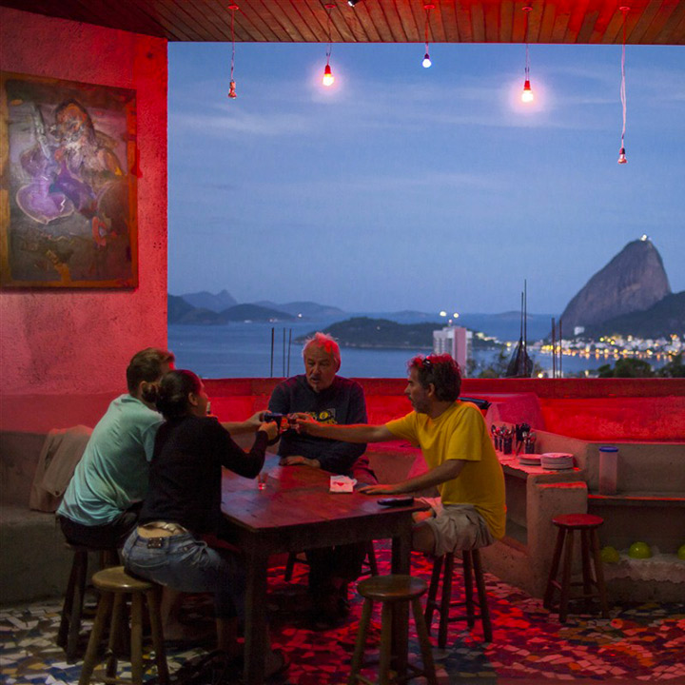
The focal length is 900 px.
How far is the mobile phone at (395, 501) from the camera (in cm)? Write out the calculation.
Edge pixels: (377, 503), (414, 501)
Actual span across the view ≈ 15.5 cm
Span in the image = √((414 - 377)² + (503 - 501)²) = 37 px
Distance = focal length · actual span / span in the image = 900 · 15.5 / 37 = 377.0 cm
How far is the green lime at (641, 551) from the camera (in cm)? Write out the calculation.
Edge pixels: (627, 552), (652, 552)
Actual span across the view ≈ 13.7 cm
Span in the image = 652 - 627 = 25 px
Distance = focal length · actual span / span in the image = 900 · 13.7 / 25 = 493.2 cm
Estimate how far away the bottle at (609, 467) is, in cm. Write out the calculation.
Edge pixels: (608, 445), (607, 495)
Actual span across the view ≈ 28.0 cm
Span in the image = √((608 - 607)² + (495 - 445)²) = 50 px
Distance = focal length · actual span / span in the image = 900 · 28.0 / 50 = 504.0 cm
